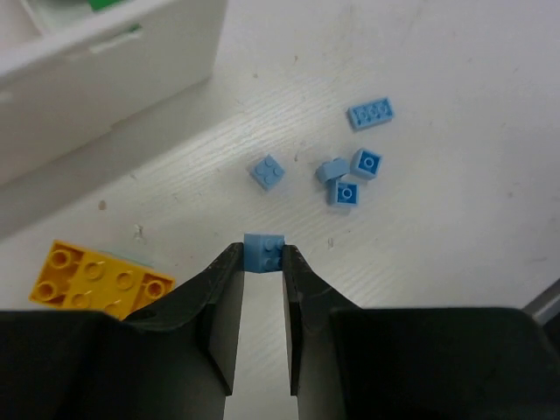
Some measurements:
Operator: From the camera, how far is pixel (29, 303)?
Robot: 188 millimetres
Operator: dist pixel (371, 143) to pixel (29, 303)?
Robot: 233 millimetres
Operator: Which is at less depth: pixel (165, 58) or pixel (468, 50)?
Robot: pixel (165, 58)
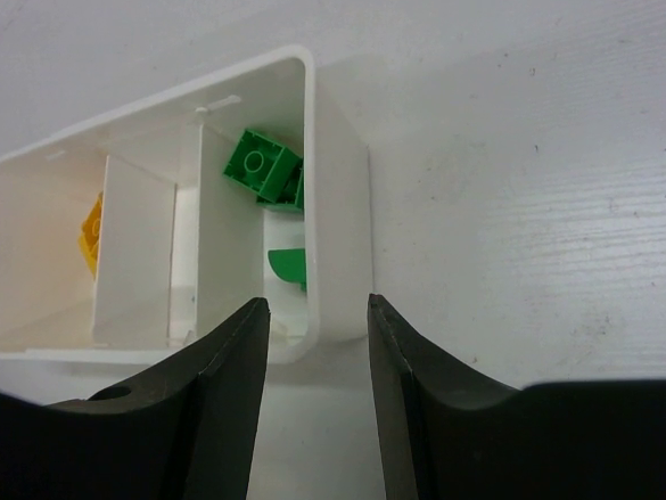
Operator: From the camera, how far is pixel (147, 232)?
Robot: 321 millimetres
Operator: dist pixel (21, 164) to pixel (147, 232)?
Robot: 107 millimetres
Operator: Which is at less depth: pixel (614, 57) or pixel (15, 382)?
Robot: pixel (614, 57)
